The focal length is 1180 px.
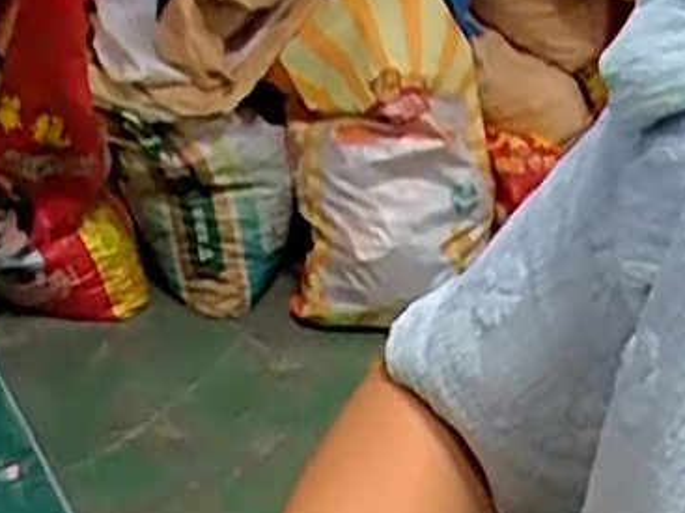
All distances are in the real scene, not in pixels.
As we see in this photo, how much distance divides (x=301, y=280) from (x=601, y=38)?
2.250 feet

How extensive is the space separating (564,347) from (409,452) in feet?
0.213

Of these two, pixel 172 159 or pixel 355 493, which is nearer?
pixel 355 493

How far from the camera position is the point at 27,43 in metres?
1.672

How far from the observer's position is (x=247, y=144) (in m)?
1.960

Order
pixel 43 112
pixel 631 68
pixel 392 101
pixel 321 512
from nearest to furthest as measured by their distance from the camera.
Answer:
pixel 631 68, pixel 321 512, pixel 43 112, pixel 392 101

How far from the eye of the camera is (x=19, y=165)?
1733 mm

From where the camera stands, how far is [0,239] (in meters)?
1.824

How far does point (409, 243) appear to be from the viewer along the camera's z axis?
192.1 centimetres

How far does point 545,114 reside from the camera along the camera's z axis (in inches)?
79.29

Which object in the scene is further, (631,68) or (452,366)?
(452,366)

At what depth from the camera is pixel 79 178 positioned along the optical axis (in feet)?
5.908

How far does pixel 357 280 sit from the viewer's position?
1.915 m

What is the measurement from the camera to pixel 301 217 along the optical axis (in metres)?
2.052

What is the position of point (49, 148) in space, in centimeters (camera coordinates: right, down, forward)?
(-43.6, -16.1, 173.8)

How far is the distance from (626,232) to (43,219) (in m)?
1.611

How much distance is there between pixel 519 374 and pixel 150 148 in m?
1.582

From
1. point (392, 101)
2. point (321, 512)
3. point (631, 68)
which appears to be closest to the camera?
point (631, 68)

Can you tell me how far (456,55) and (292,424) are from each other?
2.177ft

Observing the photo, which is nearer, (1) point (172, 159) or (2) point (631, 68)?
(2) point (631, 68)

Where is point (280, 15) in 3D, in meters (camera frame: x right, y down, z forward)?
(-0.102, -0.399, 1.952)

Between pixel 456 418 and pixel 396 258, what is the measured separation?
1563mm

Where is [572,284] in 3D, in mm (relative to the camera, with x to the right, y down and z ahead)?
(64, 8, 333)
